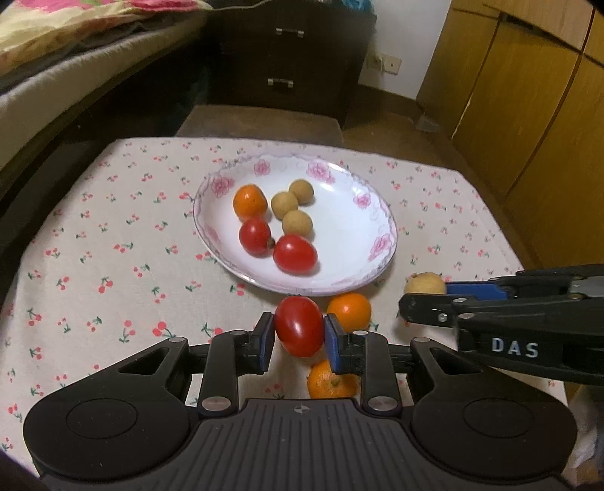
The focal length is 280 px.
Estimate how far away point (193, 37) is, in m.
0.615
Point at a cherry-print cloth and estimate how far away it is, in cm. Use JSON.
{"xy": [118, 273], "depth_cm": 20.4}
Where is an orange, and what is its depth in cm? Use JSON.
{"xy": [351, 309], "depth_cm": 19.9}
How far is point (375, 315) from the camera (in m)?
0.232
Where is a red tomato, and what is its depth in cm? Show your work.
Position in the image: (298, 317)
Edge pixels: (296, 296), (301, 357)
Span in the image = √((301 - 296)² + (357 - 296)²) = 61 px
Physical span ≈ 3.3 cm
Depth = focal length × physical span / span in the image = 280 × 3.3 / 61 = 15.1 cm
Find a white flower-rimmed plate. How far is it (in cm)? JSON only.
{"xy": [353, 241], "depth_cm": 27.3}
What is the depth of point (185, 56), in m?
0.603
